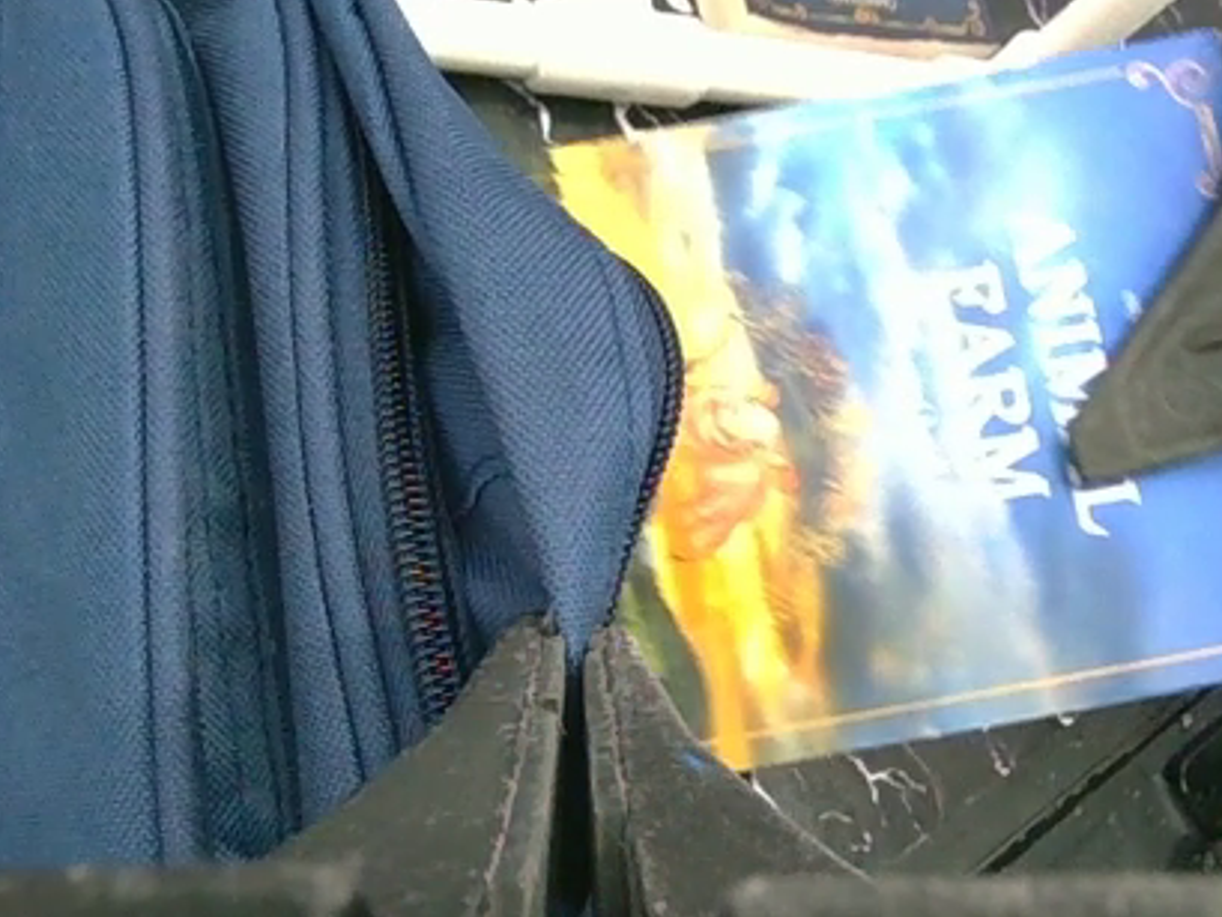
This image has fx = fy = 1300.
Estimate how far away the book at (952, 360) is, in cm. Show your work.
Physical span ~ 14.1 cm
Opposite edges: (905, 93), (1016, 717)
Span in the image = sqrt((1016 - 905)**2 + (717 - 93)**2) = 634 px
Distance from the camera = focal length * physical span / span in the image = 1300 * 14.1 / 634 = 28.9 cm
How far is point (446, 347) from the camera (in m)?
0.15
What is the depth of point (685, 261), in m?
0.29
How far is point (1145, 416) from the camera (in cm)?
27.3
